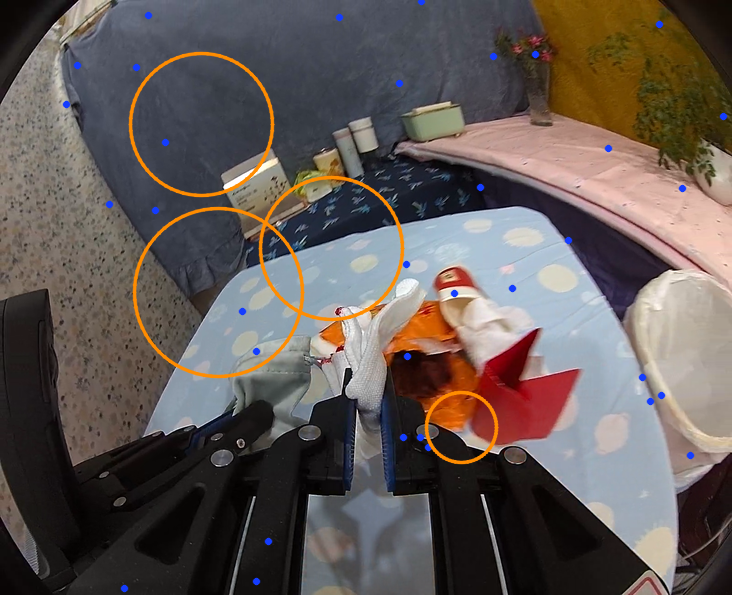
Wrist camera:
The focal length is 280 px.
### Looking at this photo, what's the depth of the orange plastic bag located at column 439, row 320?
24.6 cm

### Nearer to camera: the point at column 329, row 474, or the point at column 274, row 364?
the point at column 329, row 474

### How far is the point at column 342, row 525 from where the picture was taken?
18.4 cm

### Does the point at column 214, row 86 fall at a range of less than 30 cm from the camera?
no

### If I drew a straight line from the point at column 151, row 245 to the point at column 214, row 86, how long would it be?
57.2 cm

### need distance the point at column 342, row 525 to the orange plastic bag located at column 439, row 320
19.9 cm

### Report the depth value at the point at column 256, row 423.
13.8 cm

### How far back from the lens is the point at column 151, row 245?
74.0 cm

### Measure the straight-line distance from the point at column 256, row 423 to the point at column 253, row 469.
7.8 cm

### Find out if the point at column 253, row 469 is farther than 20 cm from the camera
no

